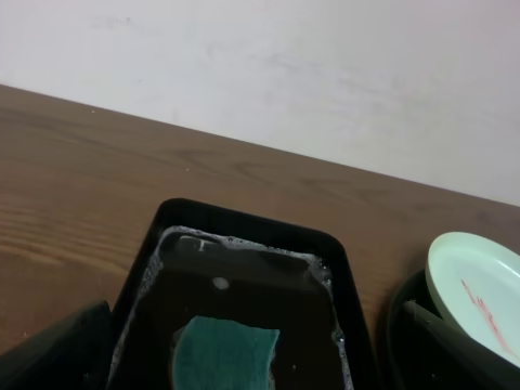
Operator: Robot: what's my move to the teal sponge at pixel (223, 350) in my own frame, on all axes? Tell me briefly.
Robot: The fingertips need to go 0.9 inches left, 5.6 inches down and 4.3 inches forward.
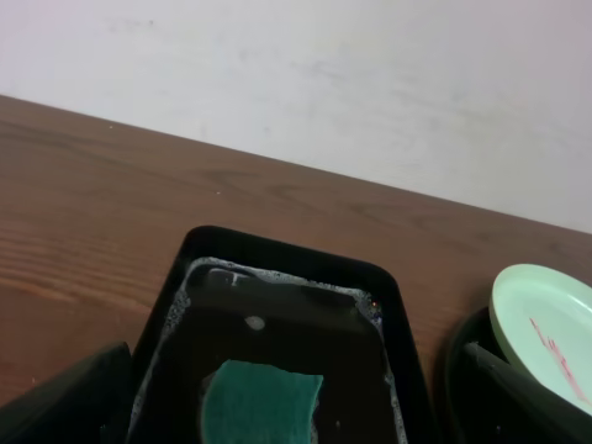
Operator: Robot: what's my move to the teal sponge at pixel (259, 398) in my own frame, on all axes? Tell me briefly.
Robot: The fingertips need to go 0.8 inches left, 5.6 inches down and 4.3 inches forward.
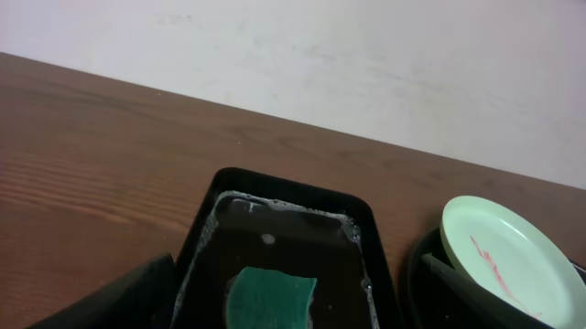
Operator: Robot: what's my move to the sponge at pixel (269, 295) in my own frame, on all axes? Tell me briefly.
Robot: The fingertips need to go 0.8 inches left, 5.6 inches down and 4.3 inches forward.
